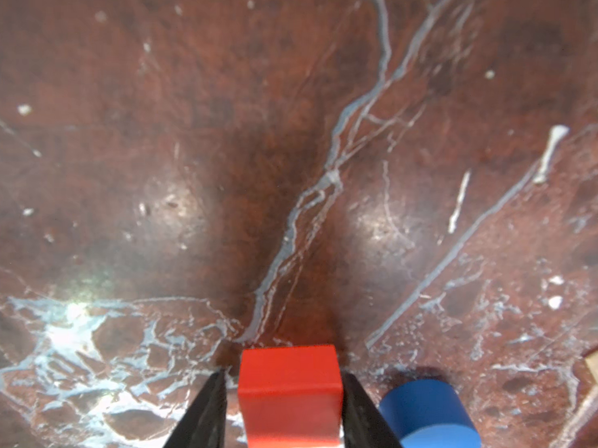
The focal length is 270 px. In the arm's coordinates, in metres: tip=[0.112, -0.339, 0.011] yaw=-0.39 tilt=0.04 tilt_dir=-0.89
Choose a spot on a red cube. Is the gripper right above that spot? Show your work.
Red cube: at (291, 391)
Where the gripper would land: (283, 393)
Gap right in the picture ~ 0.001 m
Gap up in the picture ~ 0.016 m
Picture right, in the arm's axes = (cos(yaw), sin(yaw)) = (cos(-0.39), sin(-0.39)) = (0.925, -0.380)
Picture up, in the arm's axes = (-sin(yaw), cos(yaw)) = (0.380, 0.925)
Move = gap right * picture right + gap up * picture up = 0.001 * (0.925, -0.380) + 0.016 * (0.380, 0.925) = (0.007, 0.014) m
Target = tip + move = (0.112, -0.339) + (0.007, 0.014) = (0.119, -0.325) m
Distance to move = sqrt(0.007**2 + 0.014**2) = 0.016 m
Lined up (within 0.02 m)? 0.016 < 0.02, so yes
